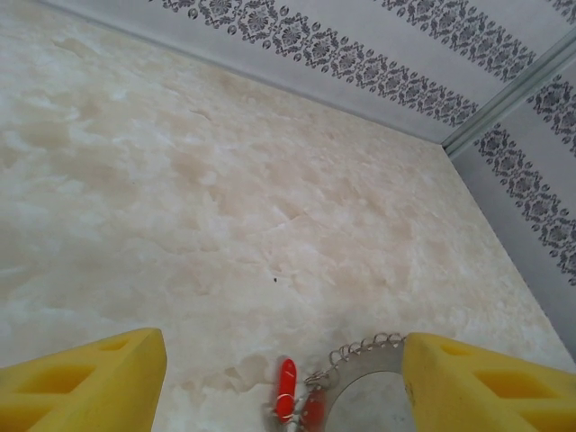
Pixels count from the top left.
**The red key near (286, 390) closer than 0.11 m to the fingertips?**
nope

